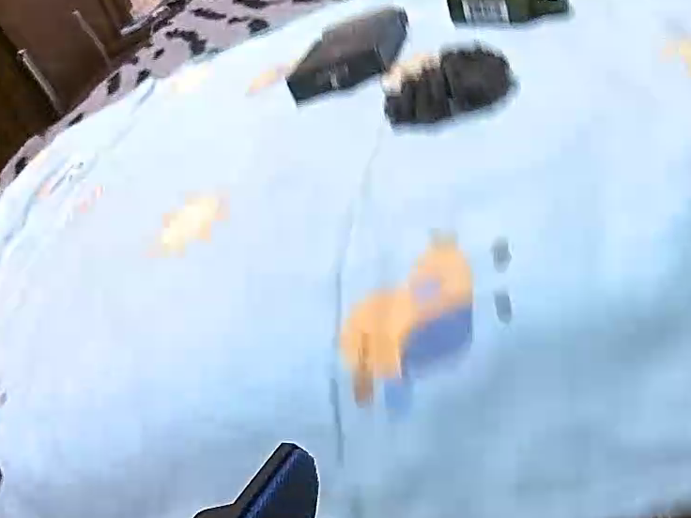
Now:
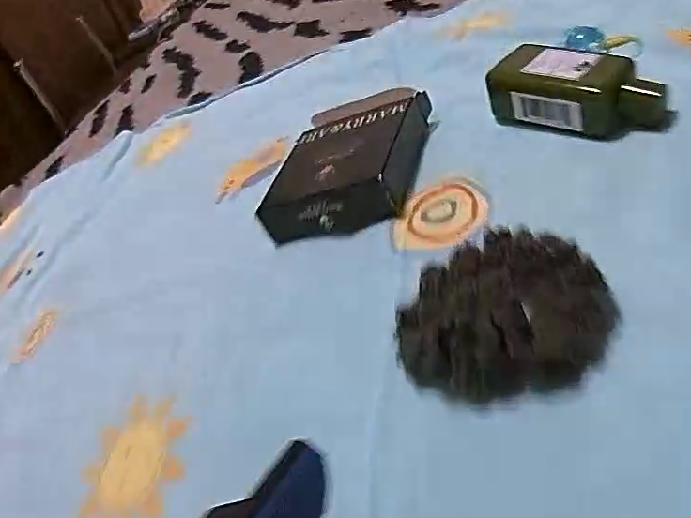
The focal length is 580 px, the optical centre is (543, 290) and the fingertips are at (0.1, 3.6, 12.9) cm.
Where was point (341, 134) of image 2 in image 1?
[345, 33]
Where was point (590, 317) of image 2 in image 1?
[499, 78]
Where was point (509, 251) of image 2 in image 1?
[453, 53]
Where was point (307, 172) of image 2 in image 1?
[324, 53]
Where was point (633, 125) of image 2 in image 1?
[542, 13]
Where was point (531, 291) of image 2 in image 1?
[464, 64]
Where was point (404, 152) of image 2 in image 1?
[390, 39]
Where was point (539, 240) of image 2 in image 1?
[472, 50]
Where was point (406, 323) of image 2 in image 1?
[390, 99]
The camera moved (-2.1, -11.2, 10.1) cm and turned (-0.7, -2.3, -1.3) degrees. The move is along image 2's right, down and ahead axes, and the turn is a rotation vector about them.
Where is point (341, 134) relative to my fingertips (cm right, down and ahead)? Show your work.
In image 1: (345, 33)
Lens distortion: too large to triangulate
Depth ~ 27.0 cm
Right of the camera ~ -10.1 cm
Down from the camera ~ -7.8 cm
Offset = (right, down, depth) - fingertips = (-10.1, -7.8, 27.0) - (0.1, 3.6, 12.9) = (-10.2, -11.4, 14.1) cm
Would closing now pinch that exact spot? no
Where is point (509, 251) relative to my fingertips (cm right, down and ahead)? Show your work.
In image 1: (453, 53)
Lens distortion: too large to triangulate
Depth ~ 17.2 cm
Right of the camera = (x - centre x) * depth / focal length = (509 - 543) * 17.2 / 580 = -1.0 cm
Down from the camera = (y - centre y) * depth / focal length = (251 - 290) * 17.2 / 580 = -1.2 cm
Offset = (right, down, depth) - fingertips = (-1.0, -1.2, 17.2) - (0.1, 3.6, 12.9) = (-1.1, -4.8, 4.3) cm
Would closing now pinch that exact spot? no
